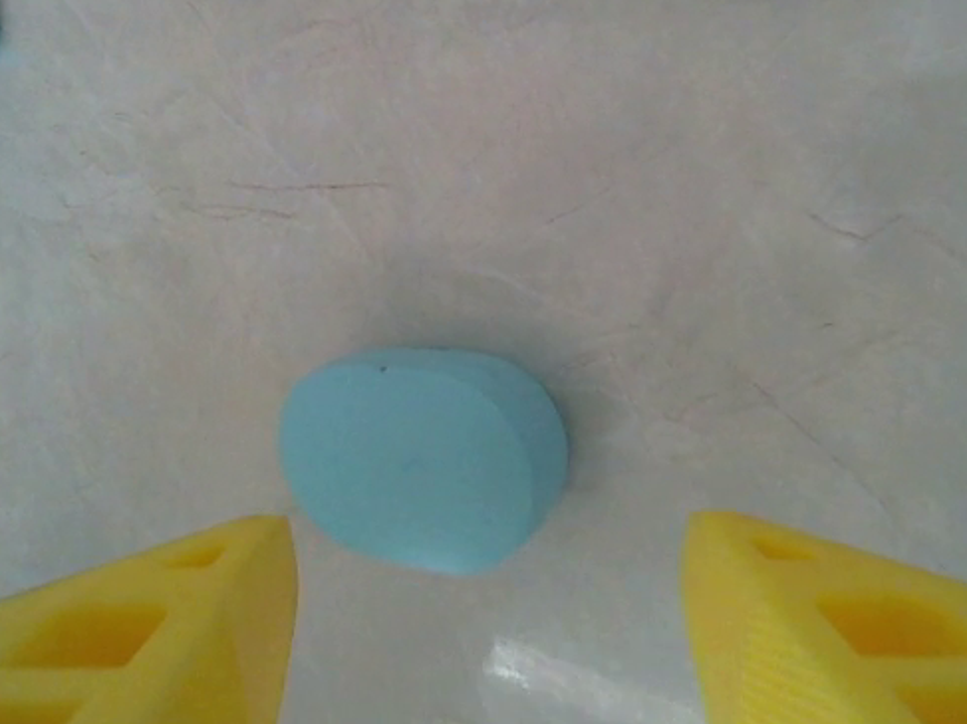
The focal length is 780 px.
Q1. What size is the case @ (425, 459) along its longest edge (meters)? Number only.
A1. 0.060

Q2. Can I get the width of the case @ (425, 459) (meters)? Number only.
A2. 0.042

Q3. Compute the depth of the case @ (425, 459) in camera coordinates. [meters] Number only.
A3. 0.146

